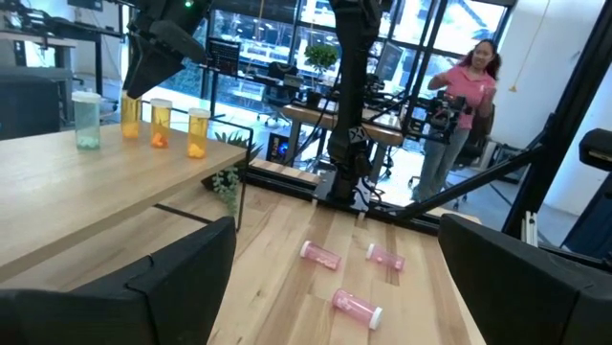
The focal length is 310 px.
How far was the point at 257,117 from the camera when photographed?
4.442 metres

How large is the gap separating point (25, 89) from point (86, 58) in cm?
133.2

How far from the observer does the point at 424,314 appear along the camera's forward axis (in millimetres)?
429

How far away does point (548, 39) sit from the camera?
3643mm

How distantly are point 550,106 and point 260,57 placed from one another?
12.443 ft

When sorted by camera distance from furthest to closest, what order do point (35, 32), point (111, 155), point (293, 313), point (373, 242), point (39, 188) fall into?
point (35, 32), point (373, 242), point (293, 313), point (111, 155), point (39, 188)

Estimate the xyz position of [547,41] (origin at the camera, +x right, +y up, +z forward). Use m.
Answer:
(2.838, 1.591, 3.651)

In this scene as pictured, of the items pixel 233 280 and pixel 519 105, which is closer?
pixel 233 280

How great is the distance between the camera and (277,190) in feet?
2.355

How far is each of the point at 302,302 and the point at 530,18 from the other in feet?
15.183

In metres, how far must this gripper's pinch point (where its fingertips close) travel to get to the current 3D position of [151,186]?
0.257

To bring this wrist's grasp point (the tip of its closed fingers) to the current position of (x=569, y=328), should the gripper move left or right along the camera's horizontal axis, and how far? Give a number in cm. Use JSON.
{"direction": "right", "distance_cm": 4.0}

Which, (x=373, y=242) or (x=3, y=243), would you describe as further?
(x=373, y=242)

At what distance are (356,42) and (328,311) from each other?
0.445 meters

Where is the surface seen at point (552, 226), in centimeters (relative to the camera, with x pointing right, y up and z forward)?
(260.4, -54.7, 328.4)

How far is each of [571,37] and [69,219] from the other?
4969mm

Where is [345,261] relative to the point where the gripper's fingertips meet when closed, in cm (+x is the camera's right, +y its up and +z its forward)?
(5.0, -12.3, 40.4)

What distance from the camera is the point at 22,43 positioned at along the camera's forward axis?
2938 millimetres

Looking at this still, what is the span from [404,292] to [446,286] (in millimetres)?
90

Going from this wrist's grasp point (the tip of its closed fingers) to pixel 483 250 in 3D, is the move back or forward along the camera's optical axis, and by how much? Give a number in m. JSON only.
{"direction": "back", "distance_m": 0.026}

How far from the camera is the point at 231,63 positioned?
401.2 cm

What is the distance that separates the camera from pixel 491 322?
81 millimetres

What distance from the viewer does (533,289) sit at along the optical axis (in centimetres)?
6.7

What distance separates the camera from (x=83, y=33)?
11.271 ft

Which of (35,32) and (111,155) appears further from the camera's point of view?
(35,32)

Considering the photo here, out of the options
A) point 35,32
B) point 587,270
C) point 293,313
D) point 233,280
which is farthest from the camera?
point 35,32

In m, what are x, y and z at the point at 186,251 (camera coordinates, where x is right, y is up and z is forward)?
(-0.030, -0.019, 0.077)
